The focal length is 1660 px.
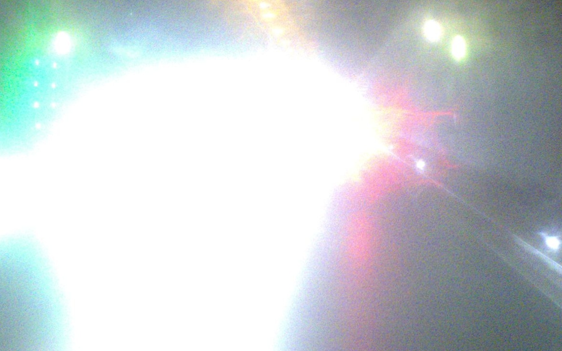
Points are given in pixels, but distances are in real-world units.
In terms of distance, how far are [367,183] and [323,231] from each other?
1029mm

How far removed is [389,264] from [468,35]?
1554 centimetres

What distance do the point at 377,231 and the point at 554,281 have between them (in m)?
11.9

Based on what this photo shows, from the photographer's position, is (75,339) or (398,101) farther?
(398,101)

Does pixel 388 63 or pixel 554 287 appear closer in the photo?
pixel 554 287

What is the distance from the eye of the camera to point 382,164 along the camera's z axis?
85.0 ft

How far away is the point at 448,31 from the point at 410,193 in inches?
863

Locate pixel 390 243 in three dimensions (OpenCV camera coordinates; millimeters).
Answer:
(1703, 1056, 25816)

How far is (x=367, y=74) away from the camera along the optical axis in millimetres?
25928

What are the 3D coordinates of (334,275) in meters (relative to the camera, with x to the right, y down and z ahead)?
(0.84, 1.56, 25.90)

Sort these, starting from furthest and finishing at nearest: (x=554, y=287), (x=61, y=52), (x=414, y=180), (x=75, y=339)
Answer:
(x=61, y=52) → (x=414, y=180) → (x=554, y=287) → (x=75, y=339)

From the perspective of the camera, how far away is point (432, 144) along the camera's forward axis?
85.1ft

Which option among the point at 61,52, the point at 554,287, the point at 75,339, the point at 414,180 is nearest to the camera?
the point at 75,339

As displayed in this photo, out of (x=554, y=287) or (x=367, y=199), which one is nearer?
(x=554, y=287)

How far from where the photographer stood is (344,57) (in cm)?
2587

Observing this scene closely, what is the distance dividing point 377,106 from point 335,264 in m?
2.56

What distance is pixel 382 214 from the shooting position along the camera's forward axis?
25942 mm

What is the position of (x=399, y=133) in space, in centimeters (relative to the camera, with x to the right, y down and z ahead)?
(186, -64, 2589)

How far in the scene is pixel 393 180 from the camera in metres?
25.8

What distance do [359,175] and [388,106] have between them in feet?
3.84

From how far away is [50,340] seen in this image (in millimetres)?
10811

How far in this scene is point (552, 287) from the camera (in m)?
13.9

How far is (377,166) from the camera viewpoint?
85.0 feet
